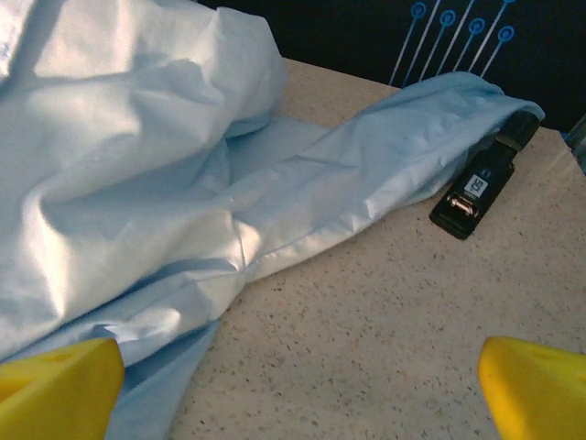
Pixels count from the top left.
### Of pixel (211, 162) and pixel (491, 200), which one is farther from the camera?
pixel (491, 200)

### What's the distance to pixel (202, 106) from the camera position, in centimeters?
21.8 cm

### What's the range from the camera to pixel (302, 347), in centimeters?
21.6 cm

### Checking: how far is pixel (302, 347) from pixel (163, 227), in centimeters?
10.9 cm

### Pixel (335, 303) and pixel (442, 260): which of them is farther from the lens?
pixel (442, 260)

